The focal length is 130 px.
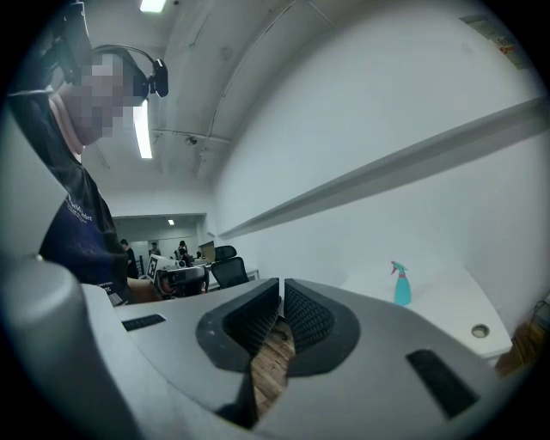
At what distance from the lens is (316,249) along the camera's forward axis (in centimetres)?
104.7

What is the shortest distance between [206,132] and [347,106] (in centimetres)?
234.2

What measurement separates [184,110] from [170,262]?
2.336 meters

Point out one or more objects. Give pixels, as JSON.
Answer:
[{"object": "long ceiling strip light", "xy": [142, 129]}]

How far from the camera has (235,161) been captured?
1.860 m

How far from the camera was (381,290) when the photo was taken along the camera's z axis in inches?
21.52

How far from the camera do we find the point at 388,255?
2.080 ft

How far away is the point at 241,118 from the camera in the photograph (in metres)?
1.681

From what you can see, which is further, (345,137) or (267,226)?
(267,226)

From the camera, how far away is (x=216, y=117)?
5.026 feet

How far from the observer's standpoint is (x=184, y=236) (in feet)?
15.281

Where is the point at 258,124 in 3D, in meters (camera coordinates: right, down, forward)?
(-0.246, -1.113, 1.368)

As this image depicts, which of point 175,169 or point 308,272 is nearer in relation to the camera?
point 308,272

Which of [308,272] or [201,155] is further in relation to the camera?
[201,155]

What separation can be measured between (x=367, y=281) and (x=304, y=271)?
571mm

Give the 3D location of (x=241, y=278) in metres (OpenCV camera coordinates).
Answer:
(-0.461, 0.768, 1.476)

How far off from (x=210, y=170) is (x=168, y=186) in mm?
1090

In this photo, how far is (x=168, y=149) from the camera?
1.899m
